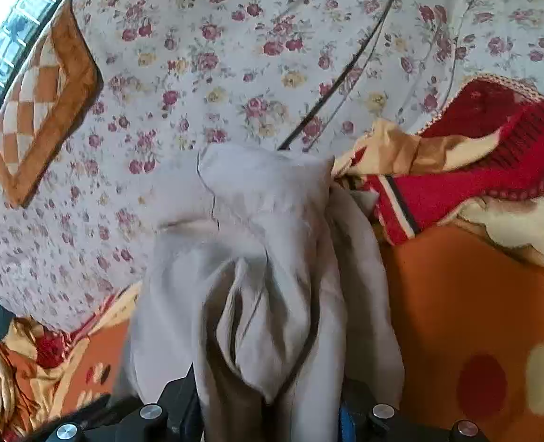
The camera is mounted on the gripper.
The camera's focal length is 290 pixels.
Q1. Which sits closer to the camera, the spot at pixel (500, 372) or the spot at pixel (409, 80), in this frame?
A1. Looks like the spot at pixel (500, 372).

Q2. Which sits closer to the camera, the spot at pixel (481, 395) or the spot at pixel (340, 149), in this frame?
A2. Looks like the spot at pixel (481, 395).

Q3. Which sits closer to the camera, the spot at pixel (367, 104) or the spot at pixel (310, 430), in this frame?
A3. Looks like the spot at pixel (310, 430).

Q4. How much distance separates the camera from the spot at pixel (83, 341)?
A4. It's roughly 48.8 centimetres from the lens.

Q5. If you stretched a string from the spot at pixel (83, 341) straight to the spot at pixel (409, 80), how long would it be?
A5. Approximately 72.3 centimetres.

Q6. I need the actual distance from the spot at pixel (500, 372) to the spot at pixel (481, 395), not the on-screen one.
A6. Just about 1.5 centimetres.

